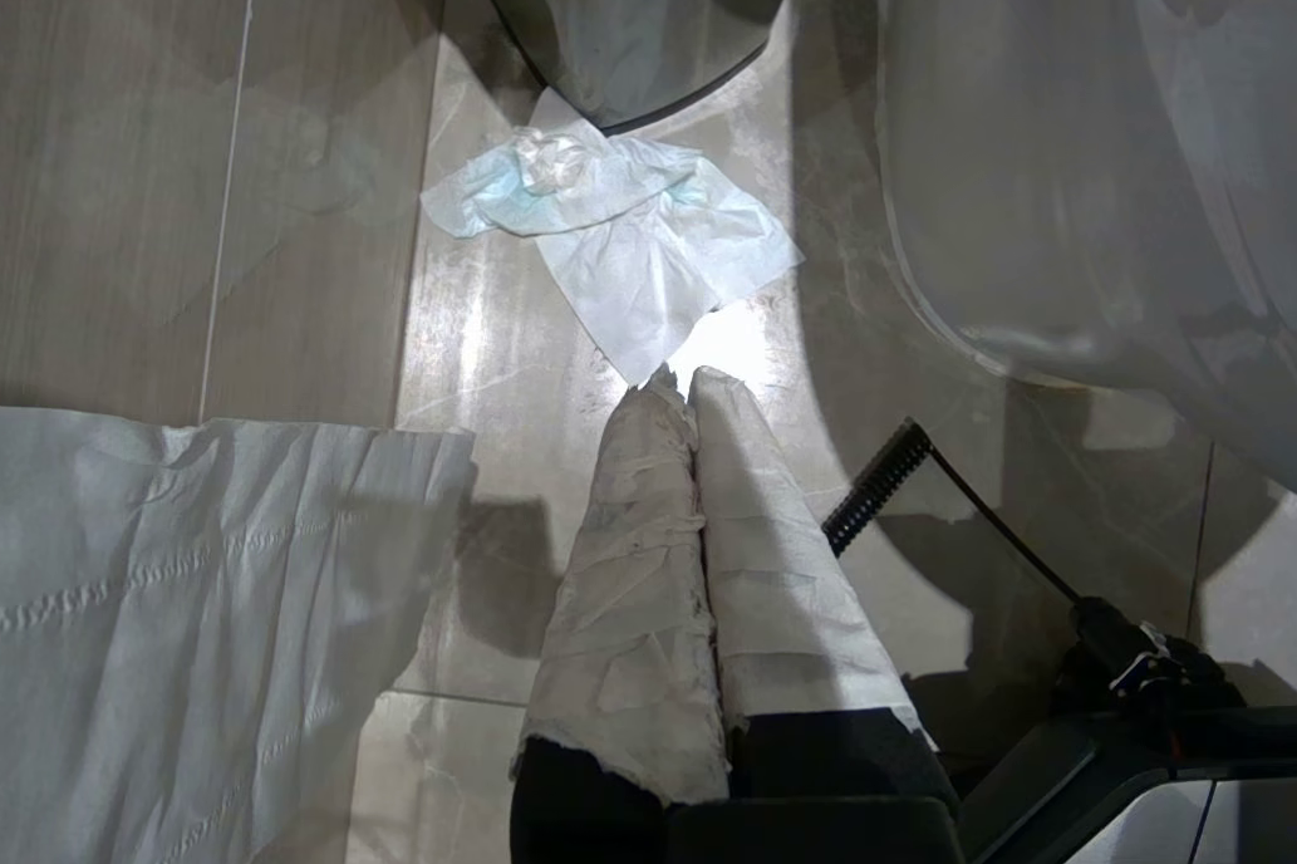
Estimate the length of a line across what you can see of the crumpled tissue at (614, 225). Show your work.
Real size ≈ 19.7 cm
Endpoints: (510, 141), (717, 308)
Size in pixels = √((717 − 510)² + (308 − 141)²) = 266 px
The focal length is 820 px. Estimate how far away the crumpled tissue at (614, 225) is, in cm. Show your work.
Depth = focal length × real size / size in pixels = 820 × 19.7 / 266 = 60.7 cm
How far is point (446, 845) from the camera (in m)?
0.616
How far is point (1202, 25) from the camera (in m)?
0.246
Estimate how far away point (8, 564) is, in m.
0.094
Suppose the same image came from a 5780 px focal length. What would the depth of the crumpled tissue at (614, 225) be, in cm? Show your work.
Depth = focal length × real size / size in pixels = 5780 × 19.7 / 266 = 428.1 cm
